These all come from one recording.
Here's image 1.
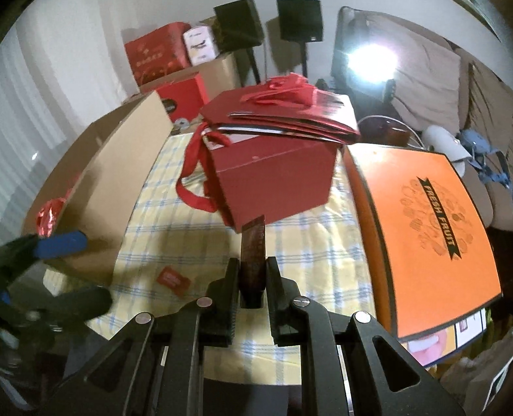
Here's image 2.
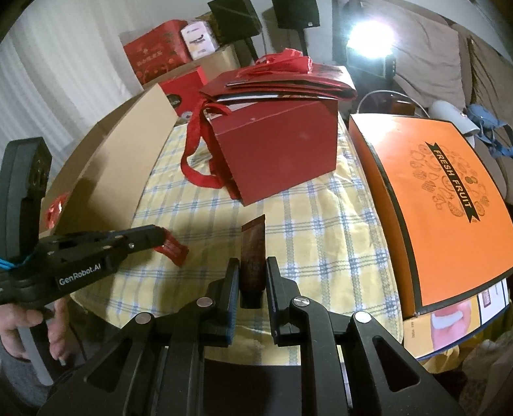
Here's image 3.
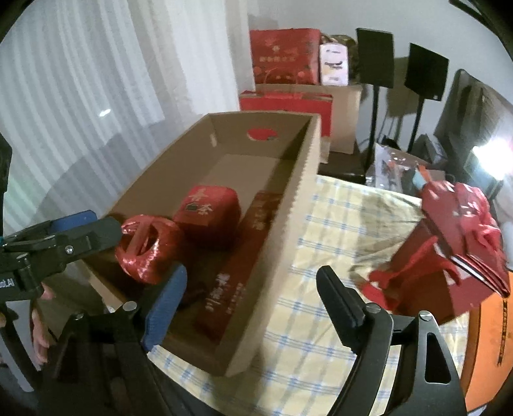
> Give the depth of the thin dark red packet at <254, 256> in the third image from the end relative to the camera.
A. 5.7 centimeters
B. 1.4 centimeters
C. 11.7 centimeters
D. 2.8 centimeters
C. 11.7 centimeters
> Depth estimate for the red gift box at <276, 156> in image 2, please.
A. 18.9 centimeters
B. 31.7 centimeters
A. 18.9 centimeters
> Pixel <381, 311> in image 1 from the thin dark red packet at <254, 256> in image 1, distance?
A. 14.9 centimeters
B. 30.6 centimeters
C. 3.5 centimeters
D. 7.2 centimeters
A. 14.9 centimeters
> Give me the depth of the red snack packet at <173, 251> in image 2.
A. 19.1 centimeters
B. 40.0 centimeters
A. 19.1 centimeters
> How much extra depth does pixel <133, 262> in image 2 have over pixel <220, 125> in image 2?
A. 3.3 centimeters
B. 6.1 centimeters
B. 6.1 centimeters
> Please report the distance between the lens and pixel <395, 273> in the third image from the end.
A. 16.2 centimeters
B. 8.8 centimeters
A. 16.2 centimeters
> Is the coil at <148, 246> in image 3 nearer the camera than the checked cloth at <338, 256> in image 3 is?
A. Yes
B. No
A. Yes
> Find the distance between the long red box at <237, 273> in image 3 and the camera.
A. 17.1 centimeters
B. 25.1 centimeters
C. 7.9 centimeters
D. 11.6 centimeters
B. 25.1 centimeters
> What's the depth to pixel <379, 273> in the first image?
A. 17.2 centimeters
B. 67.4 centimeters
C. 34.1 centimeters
A. 17.2 centimeters
